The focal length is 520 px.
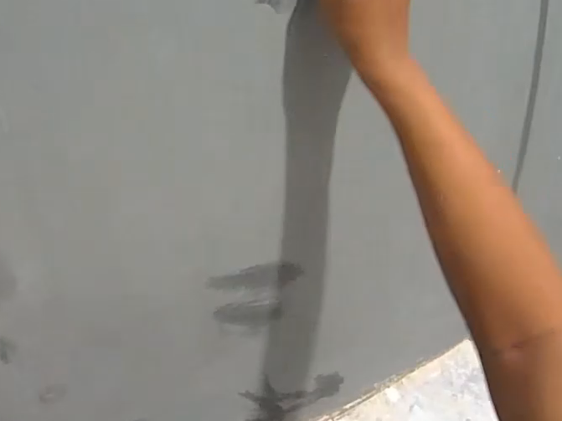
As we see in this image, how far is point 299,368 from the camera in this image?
754mm

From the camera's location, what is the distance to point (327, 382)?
824 mm

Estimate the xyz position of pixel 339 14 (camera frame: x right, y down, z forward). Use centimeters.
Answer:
(5.1, -15.8, 39.3)

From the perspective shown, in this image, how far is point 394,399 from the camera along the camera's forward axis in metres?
0.918

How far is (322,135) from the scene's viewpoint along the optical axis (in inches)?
21.35

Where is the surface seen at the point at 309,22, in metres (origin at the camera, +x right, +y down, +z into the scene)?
(0.030, -0.175, 0.458)

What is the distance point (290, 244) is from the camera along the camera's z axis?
0.600m

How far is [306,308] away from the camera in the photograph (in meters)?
0.681

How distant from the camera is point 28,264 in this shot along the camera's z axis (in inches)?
17.08

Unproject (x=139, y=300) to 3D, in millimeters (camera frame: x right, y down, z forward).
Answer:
(-149, 95, 522)

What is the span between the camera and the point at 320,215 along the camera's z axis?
0.606 metres

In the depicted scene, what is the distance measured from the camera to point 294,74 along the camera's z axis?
486 millimetres
